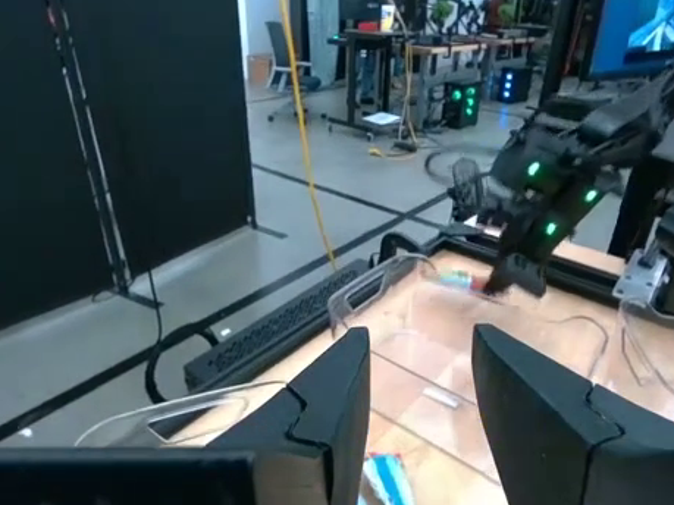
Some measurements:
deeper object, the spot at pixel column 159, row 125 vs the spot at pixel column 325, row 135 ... the spot at pixel column 325, row 135
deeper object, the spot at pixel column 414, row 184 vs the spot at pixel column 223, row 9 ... the spot at pixel column 414, row 184
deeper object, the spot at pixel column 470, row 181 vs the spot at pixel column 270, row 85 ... the spot at pixel column 270, row 85
